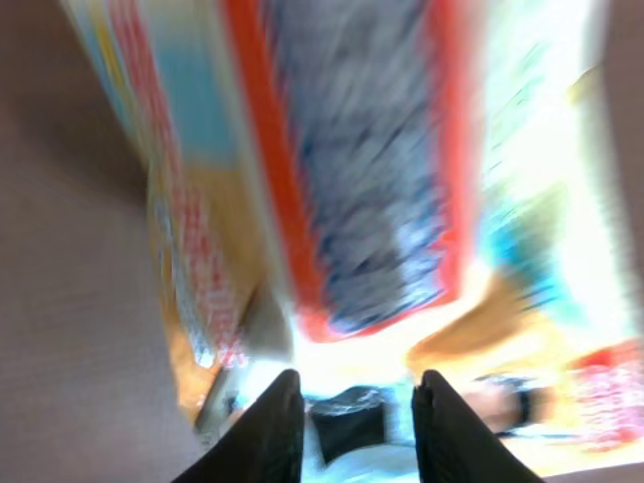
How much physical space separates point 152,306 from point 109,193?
0.110 ft

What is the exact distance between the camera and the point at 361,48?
75mm

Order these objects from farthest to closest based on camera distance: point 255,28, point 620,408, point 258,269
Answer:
point 620,408 → point 258,269 → point 255,28

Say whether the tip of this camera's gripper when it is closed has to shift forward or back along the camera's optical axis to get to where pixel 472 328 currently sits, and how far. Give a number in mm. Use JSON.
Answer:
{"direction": "forward", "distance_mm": 19}

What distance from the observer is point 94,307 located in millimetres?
127

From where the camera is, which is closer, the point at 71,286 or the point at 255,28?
the point at 255,28

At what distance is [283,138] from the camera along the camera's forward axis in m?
0.082

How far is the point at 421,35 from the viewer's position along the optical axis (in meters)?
0.076

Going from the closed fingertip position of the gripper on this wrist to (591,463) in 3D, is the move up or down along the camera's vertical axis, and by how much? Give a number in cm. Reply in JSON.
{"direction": "down", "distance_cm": 5.5}

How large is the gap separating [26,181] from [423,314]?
0.104 metres

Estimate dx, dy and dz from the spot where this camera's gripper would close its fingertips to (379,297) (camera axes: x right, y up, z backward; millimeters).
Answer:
(6, 22, 0)

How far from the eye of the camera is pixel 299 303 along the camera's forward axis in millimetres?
95

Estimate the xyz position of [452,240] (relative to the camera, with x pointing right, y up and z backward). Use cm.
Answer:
(2.9, 0.0, -9.3)

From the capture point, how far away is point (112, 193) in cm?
11.7

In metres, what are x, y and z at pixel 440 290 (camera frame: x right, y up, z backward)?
(0.027, -0.011, -0.097)

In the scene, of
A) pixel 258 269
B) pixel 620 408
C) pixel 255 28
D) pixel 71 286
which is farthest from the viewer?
pixel 620 408

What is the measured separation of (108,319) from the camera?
0.420 feet

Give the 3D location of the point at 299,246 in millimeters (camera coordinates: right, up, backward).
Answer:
(-4, -1, -90)

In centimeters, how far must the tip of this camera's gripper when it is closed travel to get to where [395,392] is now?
2.2

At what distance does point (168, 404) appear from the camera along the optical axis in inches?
5.46

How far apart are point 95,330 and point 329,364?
0.235 ft

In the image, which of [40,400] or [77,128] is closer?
[77,128]

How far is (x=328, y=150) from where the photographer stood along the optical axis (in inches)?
3.23

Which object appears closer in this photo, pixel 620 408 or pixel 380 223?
pixel 380 223

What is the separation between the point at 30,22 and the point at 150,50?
0.040m
